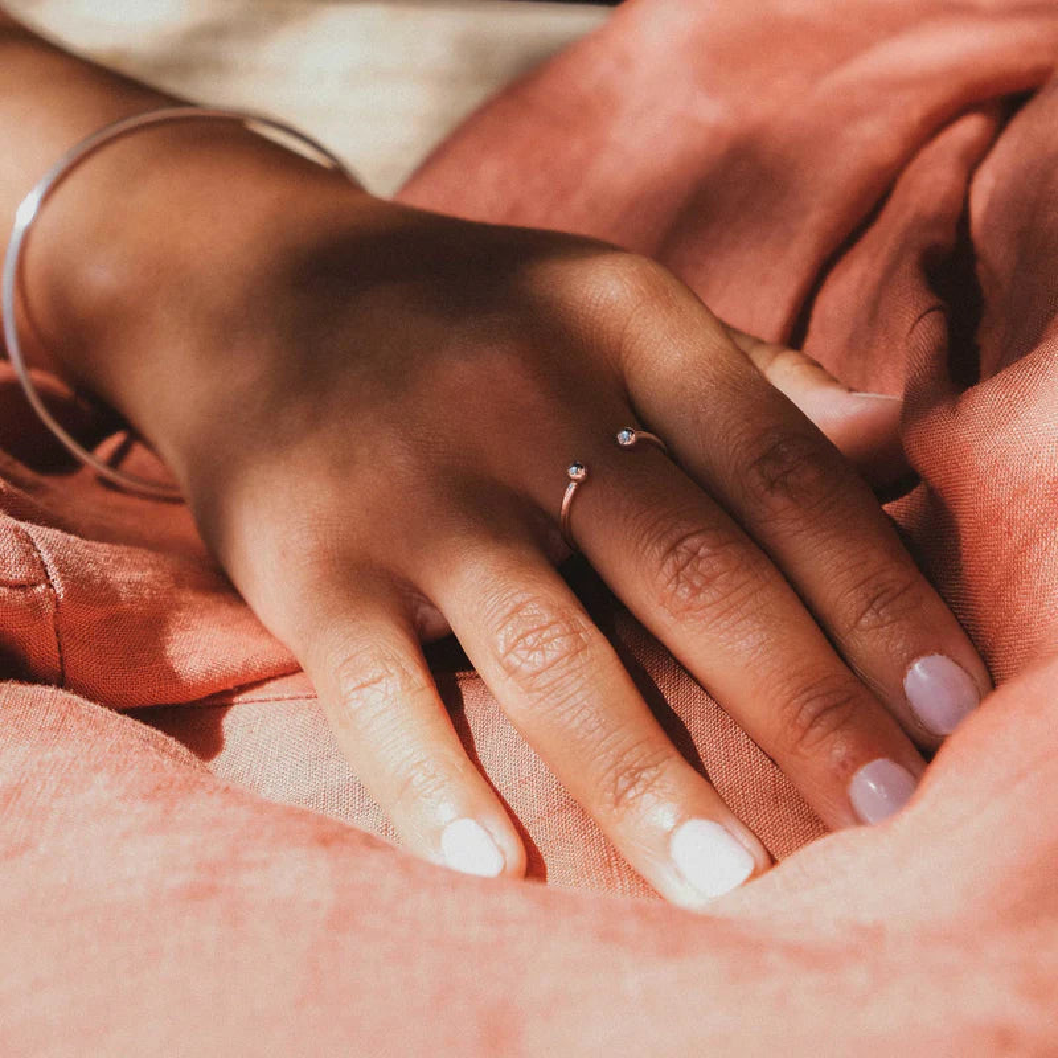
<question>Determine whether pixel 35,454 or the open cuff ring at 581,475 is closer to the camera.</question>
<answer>The open cuff ring at 581,475.</answer>
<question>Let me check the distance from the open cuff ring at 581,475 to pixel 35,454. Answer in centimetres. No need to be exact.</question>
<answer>13 cm.</answer>
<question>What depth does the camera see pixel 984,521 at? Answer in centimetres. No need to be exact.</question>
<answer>21 cm.</answer>
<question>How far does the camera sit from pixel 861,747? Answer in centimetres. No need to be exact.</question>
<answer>20 cm.</answer>
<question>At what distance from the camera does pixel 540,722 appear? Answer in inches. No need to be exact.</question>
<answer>8 in.</answer>
